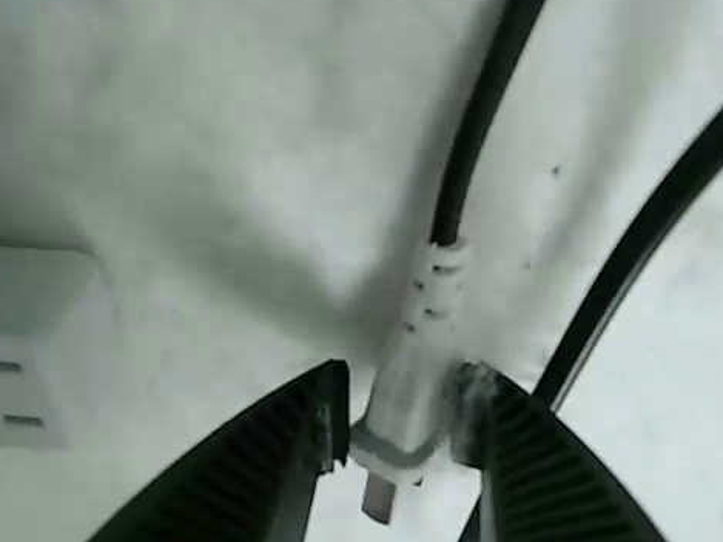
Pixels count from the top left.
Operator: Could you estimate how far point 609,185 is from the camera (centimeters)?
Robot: Estimated at 10.9 centimeters.
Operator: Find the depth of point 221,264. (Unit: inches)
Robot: That's 4.9 inches.
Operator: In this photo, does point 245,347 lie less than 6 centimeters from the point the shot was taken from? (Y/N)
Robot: N
